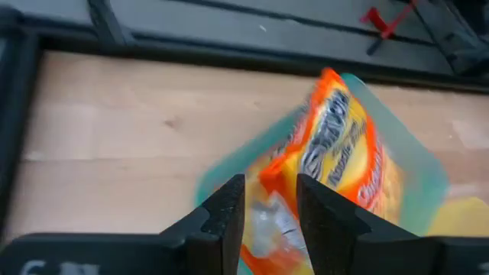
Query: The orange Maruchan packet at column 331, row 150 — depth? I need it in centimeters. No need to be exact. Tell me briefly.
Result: Somewhere near 16cm.
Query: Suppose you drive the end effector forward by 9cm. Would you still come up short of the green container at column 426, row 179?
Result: Yes.
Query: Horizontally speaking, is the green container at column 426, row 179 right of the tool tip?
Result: Yes.
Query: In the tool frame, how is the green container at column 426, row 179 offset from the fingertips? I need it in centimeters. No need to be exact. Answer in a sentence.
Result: Move the gripper 21cm to the right, 9cm down and 17cm forward.
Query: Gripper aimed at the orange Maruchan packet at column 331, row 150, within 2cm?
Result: No.
